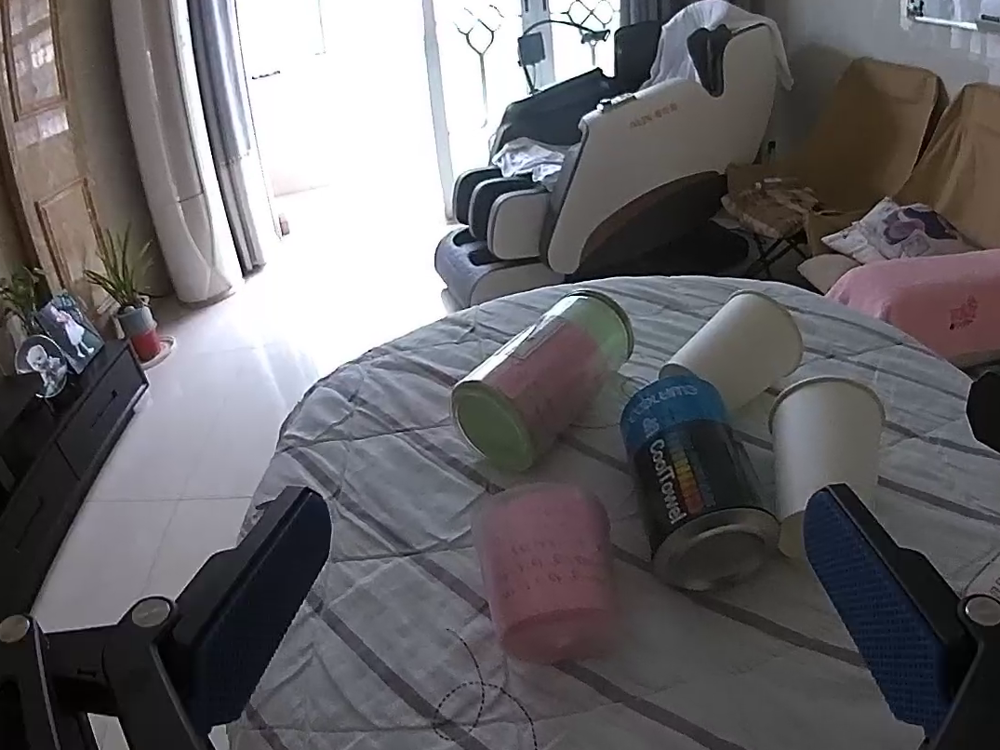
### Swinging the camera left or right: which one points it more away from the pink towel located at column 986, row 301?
Left.

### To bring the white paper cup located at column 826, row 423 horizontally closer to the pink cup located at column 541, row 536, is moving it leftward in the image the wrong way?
No.

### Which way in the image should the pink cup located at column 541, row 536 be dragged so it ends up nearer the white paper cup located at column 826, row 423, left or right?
Right.

